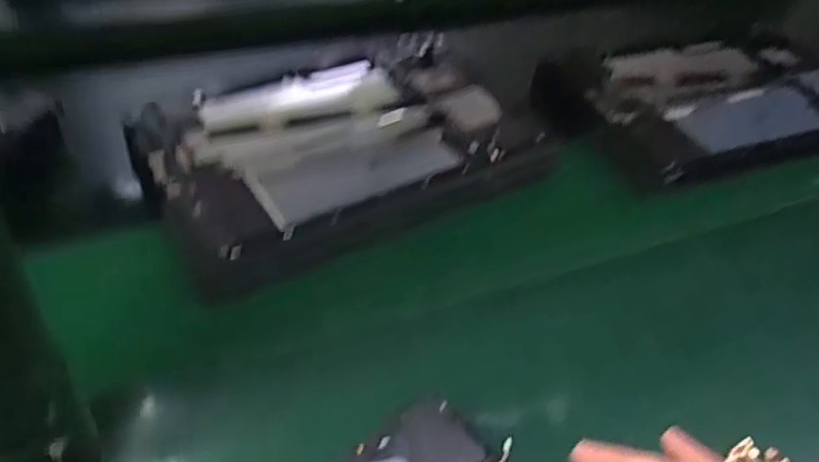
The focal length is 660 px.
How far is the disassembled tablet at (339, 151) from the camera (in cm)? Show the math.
Edges: (172, 243), (531, 106)
Actual span ≈ 24.6 cm
Apparent span = √((531 - 172)² + (243 - 106)²) = 384 px
Depth = focal length × actual span / apparent span = 660 × 24.6 / 384 = 42.3 cm
